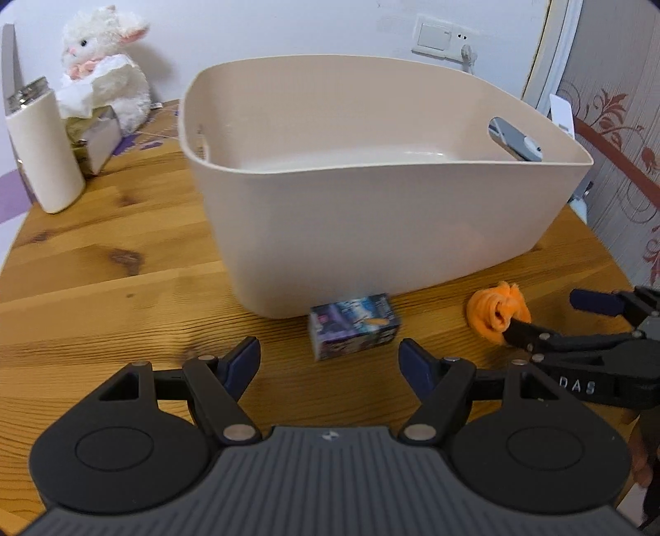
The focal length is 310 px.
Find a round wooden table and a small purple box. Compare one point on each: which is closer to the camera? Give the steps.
Round wooden table: at (103, 280), depth ~ 20.0 cm
Small purple box: at (355, 327), depth ~ 17.2 cm
Depths: 17.2 < 20.0
Closer to the camera: small purple box
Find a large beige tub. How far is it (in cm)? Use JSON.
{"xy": [371, 231], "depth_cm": 13.5}
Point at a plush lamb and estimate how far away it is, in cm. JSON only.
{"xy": [107, 70], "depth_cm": 26.7}
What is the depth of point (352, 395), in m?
0.17
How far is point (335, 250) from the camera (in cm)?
14.0
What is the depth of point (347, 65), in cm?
24.7
